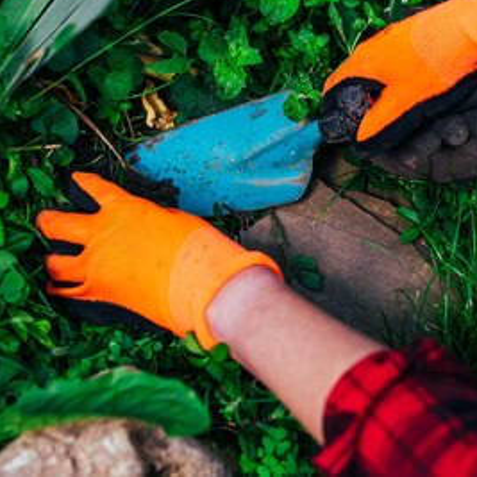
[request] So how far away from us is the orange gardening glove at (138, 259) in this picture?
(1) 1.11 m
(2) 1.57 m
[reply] (1)
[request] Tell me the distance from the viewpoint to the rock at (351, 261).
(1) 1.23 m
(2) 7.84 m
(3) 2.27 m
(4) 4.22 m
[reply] (1)
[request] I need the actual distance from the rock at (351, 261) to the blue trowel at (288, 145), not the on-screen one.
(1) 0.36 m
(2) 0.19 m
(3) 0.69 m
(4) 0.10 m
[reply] (4)
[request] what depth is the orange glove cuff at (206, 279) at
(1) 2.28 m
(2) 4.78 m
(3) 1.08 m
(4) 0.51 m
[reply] (3)
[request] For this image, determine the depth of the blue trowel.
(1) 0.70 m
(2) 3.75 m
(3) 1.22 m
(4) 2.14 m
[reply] (3)
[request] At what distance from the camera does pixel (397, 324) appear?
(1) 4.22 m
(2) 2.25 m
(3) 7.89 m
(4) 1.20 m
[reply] (4)
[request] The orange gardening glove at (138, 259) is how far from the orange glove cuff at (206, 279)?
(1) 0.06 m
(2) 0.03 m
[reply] (1)
